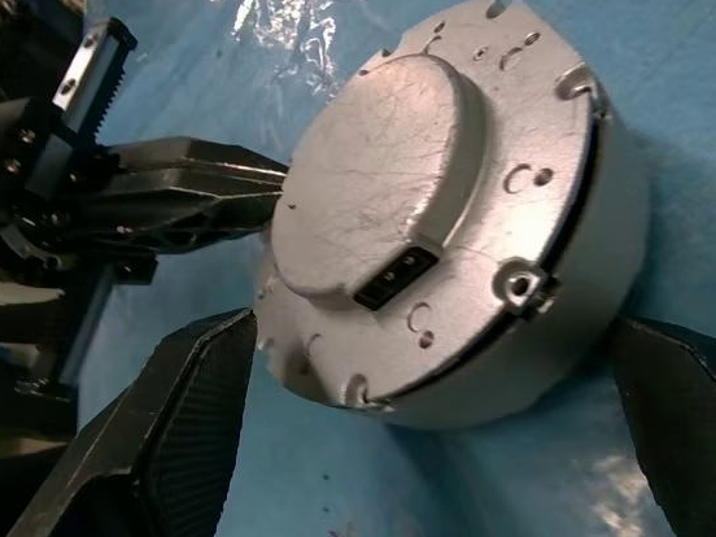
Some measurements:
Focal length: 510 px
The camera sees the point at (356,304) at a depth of 0.094 m.
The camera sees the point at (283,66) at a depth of 0.250 m.
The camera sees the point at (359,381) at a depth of 0.091 m.
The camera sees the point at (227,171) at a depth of 0.128 m.
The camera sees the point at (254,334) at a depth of 0.099 m.
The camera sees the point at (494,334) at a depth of 0.079 m.
